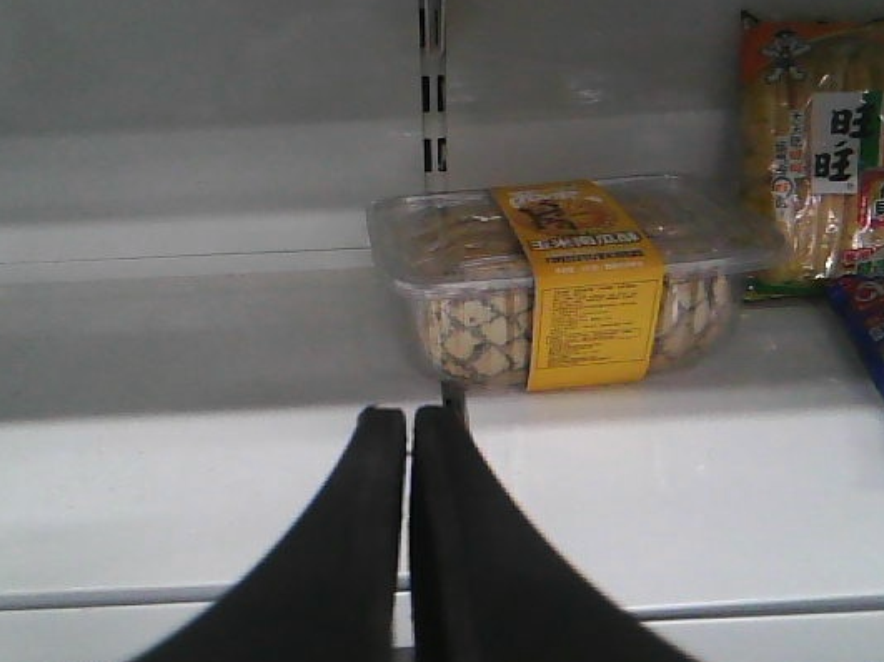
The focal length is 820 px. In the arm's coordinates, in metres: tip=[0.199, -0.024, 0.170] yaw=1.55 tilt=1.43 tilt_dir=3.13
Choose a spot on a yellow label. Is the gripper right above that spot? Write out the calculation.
Yellow label: pixel (598, 266)
Spot straight below the gripper: below the picture
Gap right in the picture ≈ 0.101 m
Gap up in the picture ≈ 0.311 m
Picture right, in the arm's axes = (cos(yaw), sin(yaw)) = (cos(1.55), sin(1.55)) = (0.021, 1.000)
Picture up, in the arm's axes = (-sin(yaw), cos(yaw)) = (-1.000, 0.021)
Move = gap right × picture right + gap up × picture up = 0.101 × (0.021, 1.000) + 0.311 × (-1.000, 0.021) = (-0.309, 0.108) m
New position = tip + move = (0.199, -0.024) + (-0.309, 0.108) = (-0.110, 0.084) m
Distance to move = √((-0.309)² + 0.108²) = 0.327 m
Lined up (within 0.02 m)? 0.327 ≥ 0.02, so no
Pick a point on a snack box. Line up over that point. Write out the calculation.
Snack box: pixel (475, 275)
Spot straight below the gripper: below the picture
Gap right in the picture ≈ 0.032 m
Gap up in the picture ≈ 0.315 m
Picture right, in the arm's axes = (cos(yaw), sin(yaw)) = (cos(1.55), sin(1.55)) = (0.021, 1.000)
Picture up, in the arm's axes = (-sin(yaw), cos(yaw)) = (-1.000, 0.021)
Move = gap right × picture right + gap up × picture up = 0.032 × (0.021, 1.000) + 0.315 × (-1.000, 0.021) = (-0.314, 0.039) m
New position = tip + move = (0.199, -0.024) + (-0.314, 0.039) = (-0.115, 0.015) m
Distance to move = √((-0.314)² + 0.039²) = 0.316 m
Already lined up (within 0.02 m)? 0.316 ≥ 0.02, so no
